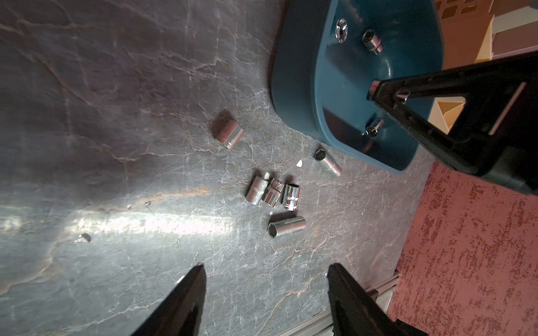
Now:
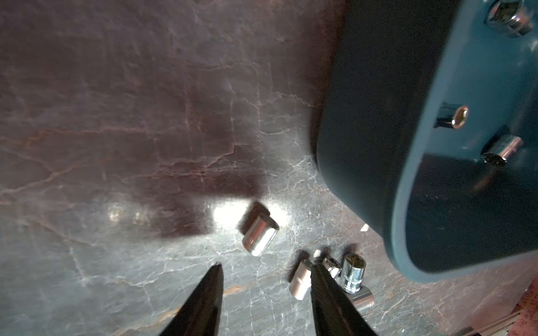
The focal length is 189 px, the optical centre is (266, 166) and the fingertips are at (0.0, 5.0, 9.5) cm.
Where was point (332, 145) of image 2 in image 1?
[280, 70]
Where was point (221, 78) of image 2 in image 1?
[214, 7]
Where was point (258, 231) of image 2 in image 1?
[230, 130]
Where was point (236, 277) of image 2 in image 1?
[205, 179]
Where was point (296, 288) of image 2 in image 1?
[251, 196]
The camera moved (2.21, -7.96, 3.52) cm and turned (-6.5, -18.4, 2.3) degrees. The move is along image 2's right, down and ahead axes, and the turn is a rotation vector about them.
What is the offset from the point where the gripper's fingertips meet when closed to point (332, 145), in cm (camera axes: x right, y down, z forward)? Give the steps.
In image 1: (280, 70)
Lens distortion: small
With the camera's turn undone = (280, 70) rotated by (6.5, 18.4, -2.3) degrees = (343, 30)
Shift in y = 30 - 145 = -115 px
Pixels from centre = 30 - 166 = -136 px
Depth = (focal length * move down - pixels from centre * move ahead) / shift = (189 * (-7.96) - (-136) * 3.52) / (-115) = (-1504.44 - (-478.72)) / (-115) = -1025.72 / (-115) = 8.9 cm
Right of the camera = (x - centre x) * depth / focal length = (332 - 266) * 8.9 / 189 = 3.1 cm
Down from the camera = (y - centre y) * depth / focal length = (145 - 166) * 8.9 / 189 = -1.0 cm
From the fingertips = (right, down, depth) - fingertips = (3.1, -1.0, 8.9) - (0.0, 5.0, 9.5) = (3.1, -6.0, -0.6) cm
Would the fingertips close on that exact spot? no
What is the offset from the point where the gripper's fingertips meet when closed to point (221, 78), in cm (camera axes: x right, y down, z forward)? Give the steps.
In image 1: (214, 7)
Lens distortion: small, but non-square pixels can throw off triangulation
Depth by eye: about 9.0 cm
Right of the camera: about -2.1 cm
Down from the camera: about -3.9 cm
From the fingertips = (right, down, depth) - fingertips = (-2.1, -3.9, 9.0) - (0.0, 5.0, 9.5) = (-2.1, -8.9, -0.5) cm
Would the fingertips close on that exact spot? no
